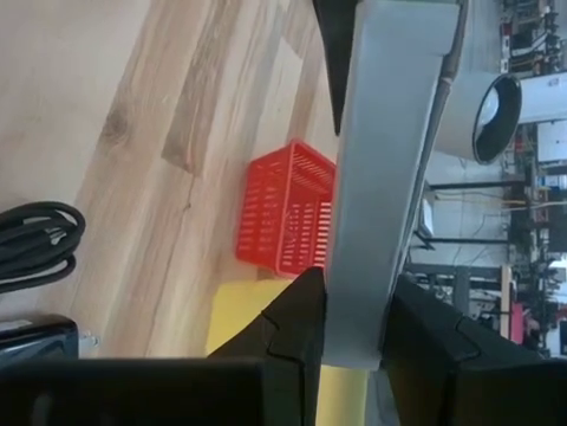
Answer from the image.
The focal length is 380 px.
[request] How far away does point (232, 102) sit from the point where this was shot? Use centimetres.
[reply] Roughly 33.8 centimetres
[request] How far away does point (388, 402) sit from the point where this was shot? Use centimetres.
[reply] Roughly 287.5 centimetres
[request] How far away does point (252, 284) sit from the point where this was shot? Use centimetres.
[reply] Roughly 30.2 centimetres
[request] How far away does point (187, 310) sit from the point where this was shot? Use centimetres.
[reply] Roughly 29.7 centimetres
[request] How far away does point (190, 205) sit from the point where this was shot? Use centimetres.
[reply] Roughly 30.0 centimetres
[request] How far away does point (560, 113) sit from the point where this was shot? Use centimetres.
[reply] Roughly 297.8 centimetres
